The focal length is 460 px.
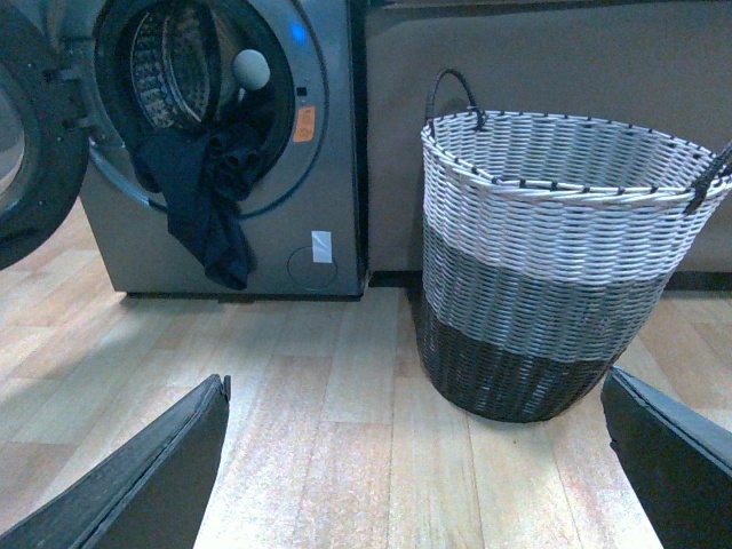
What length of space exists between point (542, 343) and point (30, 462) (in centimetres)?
81.6

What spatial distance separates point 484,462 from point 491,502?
6.5 centimetres

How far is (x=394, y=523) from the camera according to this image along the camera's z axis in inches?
23.93

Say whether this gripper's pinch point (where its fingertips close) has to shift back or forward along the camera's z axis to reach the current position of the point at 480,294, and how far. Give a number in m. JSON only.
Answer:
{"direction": "forward", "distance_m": 0.554}

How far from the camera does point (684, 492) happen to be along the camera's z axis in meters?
0.075

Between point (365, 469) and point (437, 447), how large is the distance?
0.120 metres

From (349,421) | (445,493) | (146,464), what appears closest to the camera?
(146,464)

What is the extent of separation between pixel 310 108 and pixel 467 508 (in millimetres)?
708

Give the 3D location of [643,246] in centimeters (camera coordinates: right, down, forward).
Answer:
(34.1, -4.1, 55.6)

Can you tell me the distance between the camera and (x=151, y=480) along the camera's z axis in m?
0.071

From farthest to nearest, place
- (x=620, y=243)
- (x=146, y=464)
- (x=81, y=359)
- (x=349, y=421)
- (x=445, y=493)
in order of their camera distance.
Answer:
1. (x=81, y=359)
2. (x=349, y=421)
3. (x=445, y=493)
4. (x=620, y=243)
5. (x=146, y=464)

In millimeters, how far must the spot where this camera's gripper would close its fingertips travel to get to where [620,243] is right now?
545

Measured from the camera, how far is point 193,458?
0.084 metres

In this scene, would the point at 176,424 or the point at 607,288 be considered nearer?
the point at 176,424

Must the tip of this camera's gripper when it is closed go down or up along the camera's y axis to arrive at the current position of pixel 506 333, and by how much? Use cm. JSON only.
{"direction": "down", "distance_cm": 5.6}

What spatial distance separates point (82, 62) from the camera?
31.93 inches

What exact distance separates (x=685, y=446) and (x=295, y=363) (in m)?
0.846

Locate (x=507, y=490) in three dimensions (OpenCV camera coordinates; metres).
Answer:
(0.202, 0.302, 0.650)

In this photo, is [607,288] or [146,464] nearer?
[146,464]

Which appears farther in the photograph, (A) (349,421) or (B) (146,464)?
(A) (349,421)

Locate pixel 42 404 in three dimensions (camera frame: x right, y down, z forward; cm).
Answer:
(-59.1, 22.7, 82.4)

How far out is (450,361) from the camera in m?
0.783

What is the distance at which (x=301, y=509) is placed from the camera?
2.047 ft

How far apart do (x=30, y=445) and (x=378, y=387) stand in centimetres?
58.9

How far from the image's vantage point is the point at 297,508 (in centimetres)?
62.5

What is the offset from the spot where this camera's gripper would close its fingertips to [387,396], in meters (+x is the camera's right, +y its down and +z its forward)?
(0.029, 0.185, 0.713)

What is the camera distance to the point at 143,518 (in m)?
0.069
